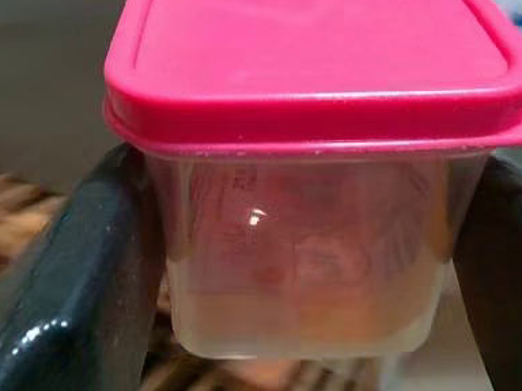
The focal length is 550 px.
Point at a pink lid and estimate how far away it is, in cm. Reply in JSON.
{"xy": [286, 30], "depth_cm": 8.9}
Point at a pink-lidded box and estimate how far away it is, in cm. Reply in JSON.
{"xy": [316, 79], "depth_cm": 7.4}
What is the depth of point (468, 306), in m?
0.091
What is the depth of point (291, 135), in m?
0.072
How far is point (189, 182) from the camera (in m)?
0.081
